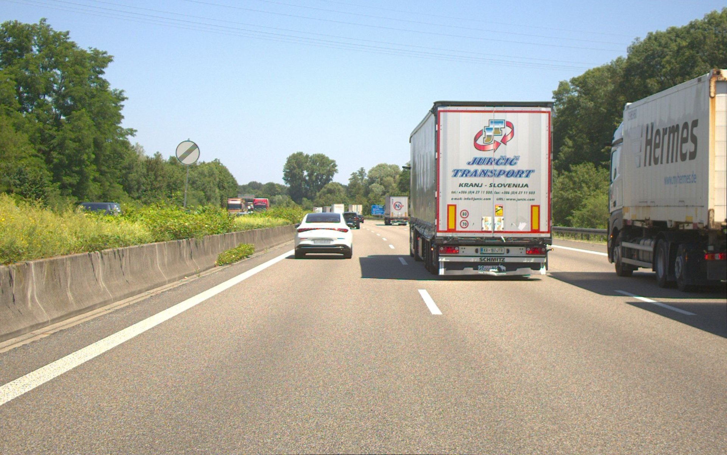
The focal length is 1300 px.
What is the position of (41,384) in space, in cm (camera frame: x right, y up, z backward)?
(-279, -140, -1133)

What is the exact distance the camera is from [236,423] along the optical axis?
934 cm

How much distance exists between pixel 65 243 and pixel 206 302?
3665 mm

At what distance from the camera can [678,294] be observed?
80.0ft

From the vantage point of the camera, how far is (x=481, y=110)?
27123mm

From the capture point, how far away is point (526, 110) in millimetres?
27148

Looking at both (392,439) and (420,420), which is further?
(420,420)

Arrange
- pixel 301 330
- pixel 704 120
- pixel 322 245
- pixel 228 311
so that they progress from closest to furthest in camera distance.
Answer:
pixel 301 330 < pixel 228 311 < pixel 704 120 < pixel 322 245

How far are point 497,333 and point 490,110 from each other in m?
11.5

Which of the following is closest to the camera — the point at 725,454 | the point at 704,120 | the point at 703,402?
the point at 725,454

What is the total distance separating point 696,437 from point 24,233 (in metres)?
11.2

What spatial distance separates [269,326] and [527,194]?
436 inches

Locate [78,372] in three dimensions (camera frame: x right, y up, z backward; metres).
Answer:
(-2.65, -1.40, -12.19)

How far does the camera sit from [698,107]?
23781 millimetres

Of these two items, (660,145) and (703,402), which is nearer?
(703,402)

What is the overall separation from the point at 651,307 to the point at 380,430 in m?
12.7

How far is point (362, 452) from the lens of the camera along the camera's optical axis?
8.23 metres

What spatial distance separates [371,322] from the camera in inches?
706

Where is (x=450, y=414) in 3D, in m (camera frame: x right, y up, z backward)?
(0.67, -1.43, -9.80)

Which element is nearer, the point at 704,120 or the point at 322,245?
the point at 704,120

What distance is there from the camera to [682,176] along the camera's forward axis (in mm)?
24897

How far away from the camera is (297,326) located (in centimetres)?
1724

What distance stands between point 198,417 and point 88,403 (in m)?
1.07
